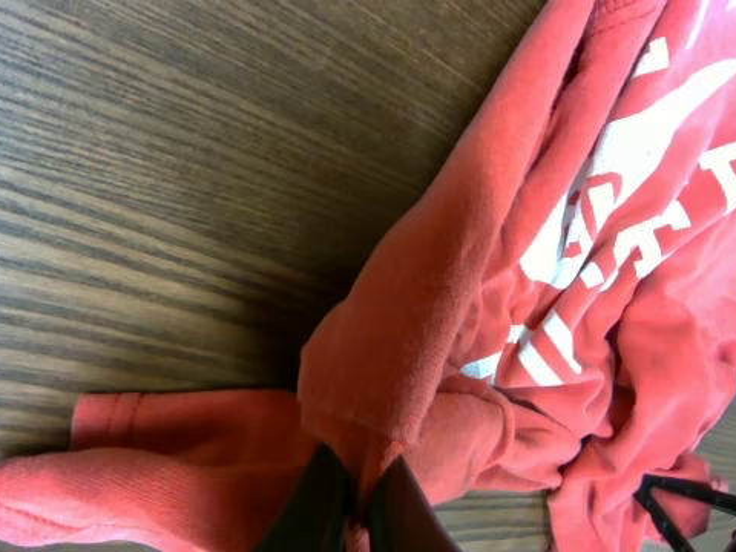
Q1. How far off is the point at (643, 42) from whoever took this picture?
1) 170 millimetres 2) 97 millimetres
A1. 1)

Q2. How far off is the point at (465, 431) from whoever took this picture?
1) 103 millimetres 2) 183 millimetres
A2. 2)

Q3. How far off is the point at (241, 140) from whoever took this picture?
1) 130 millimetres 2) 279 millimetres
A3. 1)

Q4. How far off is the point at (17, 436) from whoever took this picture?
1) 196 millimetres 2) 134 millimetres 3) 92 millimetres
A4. 2)

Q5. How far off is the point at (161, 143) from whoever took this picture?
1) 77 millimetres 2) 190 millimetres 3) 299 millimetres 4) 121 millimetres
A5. 4)

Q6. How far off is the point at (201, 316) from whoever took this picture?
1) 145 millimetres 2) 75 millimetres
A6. 1)

